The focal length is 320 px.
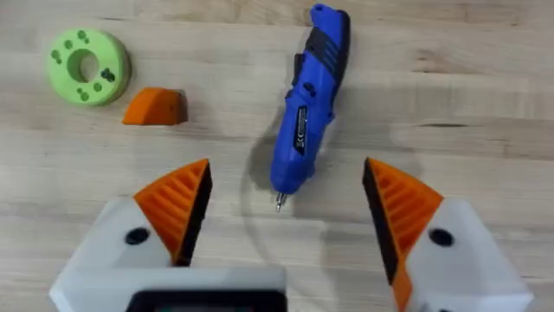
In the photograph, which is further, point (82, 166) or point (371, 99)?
point (82, 166)

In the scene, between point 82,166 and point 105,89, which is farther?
point 82,166

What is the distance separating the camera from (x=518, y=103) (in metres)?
0.354

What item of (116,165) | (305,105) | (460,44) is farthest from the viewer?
(116,165)

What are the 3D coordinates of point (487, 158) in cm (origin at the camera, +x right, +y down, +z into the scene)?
(23.6, 0.8, 36.1)

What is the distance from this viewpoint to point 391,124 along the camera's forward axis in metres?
0.364

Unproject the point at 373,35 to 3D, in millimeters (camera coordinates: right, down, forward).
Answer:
(104, -131, 357)

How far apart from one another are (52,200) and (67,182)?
0.031 metres

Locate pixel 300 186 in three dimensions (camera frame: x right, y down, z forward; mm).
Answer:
(22, 39, 344)

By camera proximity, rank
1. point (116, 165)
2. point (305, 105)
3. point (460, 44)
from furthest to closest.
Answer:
point (116, 165) → point (460, 44) → point (305, 105)

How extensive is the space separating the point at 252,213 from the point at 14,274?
31.9 cm

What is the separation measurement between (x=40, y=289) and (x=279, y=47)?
1.406ft

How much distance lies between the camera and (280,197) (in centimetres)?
36.1

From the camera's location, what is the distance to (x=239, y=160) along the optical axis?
37.7cm

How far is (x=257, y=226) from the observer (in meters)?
0.382

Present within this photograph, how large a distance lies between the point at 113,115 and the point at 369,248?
34.5 centimetres

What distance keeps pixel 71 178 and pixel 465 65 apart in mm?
484

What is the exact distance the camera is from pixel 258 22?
0.363m

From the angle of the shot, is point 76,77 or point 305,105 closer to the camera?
point 305,105

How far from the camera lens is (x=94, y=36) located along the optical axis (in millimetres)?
354

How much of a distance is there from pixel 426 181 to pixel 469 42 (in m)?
0.163

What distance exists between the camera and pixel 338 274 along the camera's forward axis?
0.382 metres

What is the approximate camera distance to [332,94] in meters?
0.335
